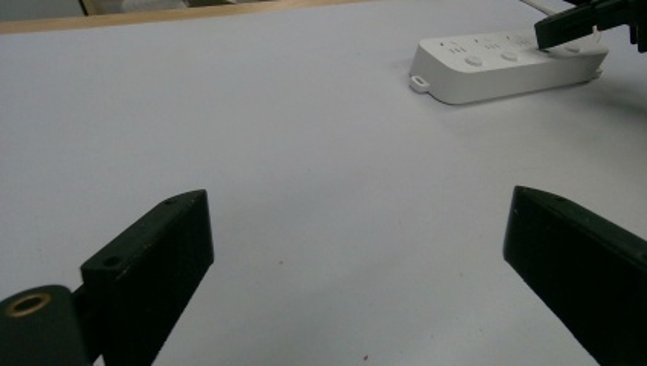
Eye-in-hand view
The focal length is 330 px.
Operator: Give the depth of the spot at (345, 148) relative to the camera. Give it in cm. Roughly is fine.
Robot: roughly 24 centimetres
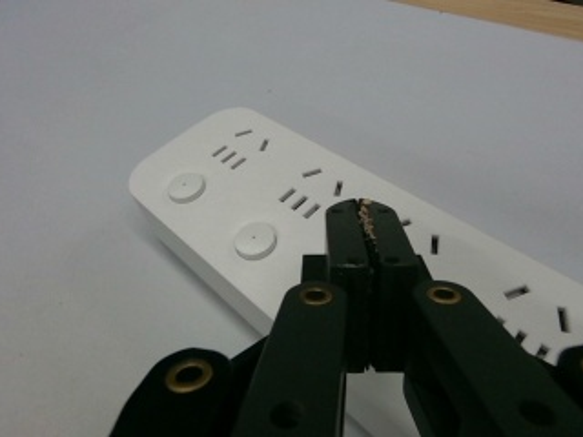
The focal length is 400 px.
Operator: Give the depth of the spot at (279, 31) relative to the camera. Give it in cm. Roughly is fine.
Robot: roughly 31 centimetres
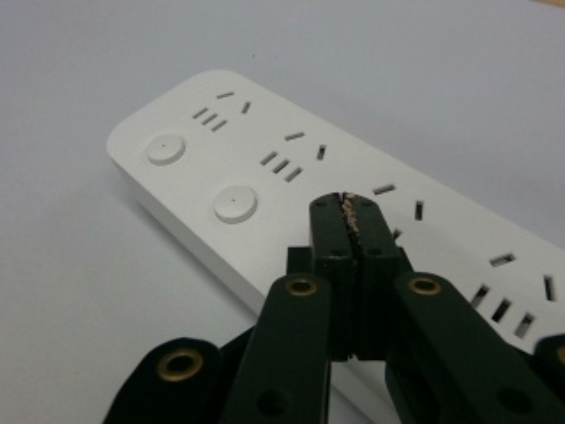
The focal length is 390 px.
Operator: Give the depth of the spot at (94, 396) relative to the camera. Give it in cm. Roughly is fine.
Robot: roughly 13 centimetres
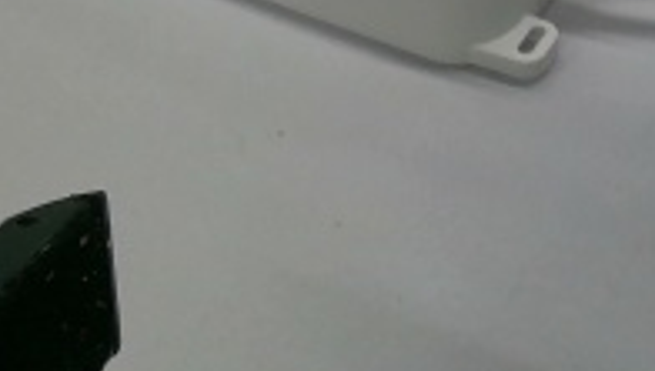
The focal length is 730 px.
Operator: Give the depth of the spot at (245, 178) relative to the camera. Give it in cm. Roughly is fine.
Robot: roughly 18 centimetres
